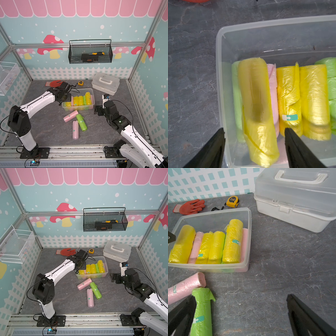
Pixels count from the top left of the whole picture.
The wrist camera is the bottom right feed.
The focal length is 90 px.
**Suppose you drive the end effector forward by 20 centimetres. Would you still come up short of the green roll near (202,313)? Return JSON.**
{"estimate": false}

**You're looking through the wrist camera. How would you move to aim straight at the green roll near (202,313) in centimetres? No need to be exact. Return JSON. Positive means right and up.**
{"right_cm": -10, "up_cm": -17}

